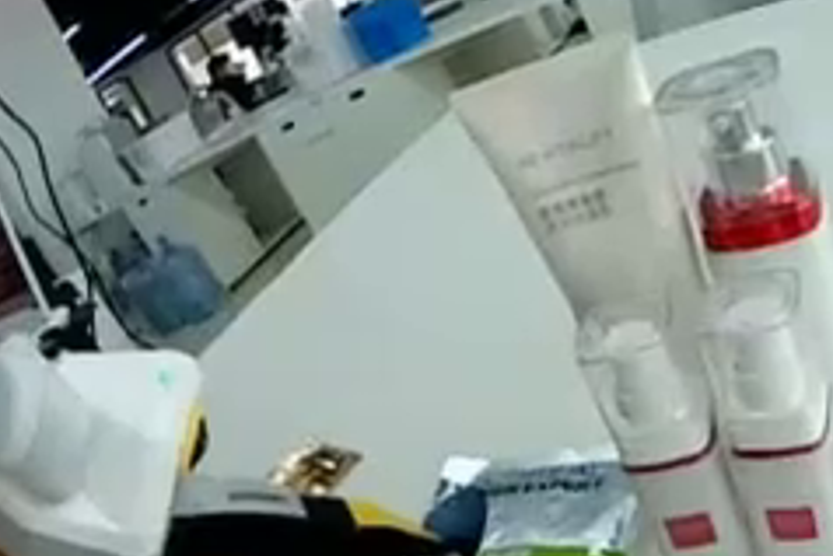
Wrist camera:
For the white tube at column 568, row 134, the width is five centimetres.
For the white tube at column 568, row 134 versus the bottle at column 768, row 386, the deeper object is the white tube.
